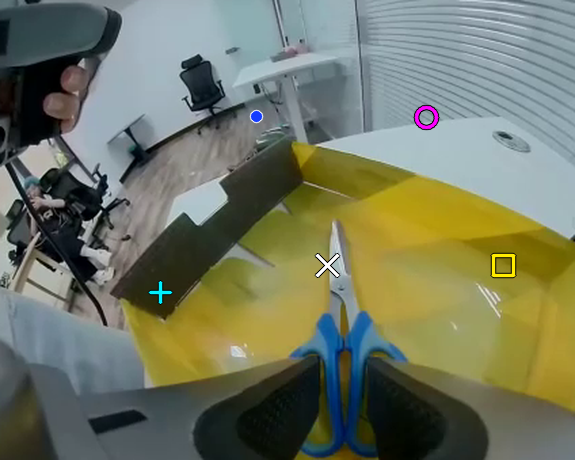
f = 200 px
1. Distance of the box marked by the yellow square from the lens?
9.1 centimetres
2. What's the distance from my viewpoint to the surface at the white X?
14.4 centimetres
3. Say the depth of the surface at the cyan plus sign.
15.3 centimetres
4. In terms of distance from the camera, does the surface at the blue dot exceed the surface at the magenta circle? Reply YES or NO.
YES
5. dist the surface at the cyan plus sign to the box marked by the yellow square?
25.9 centimetres
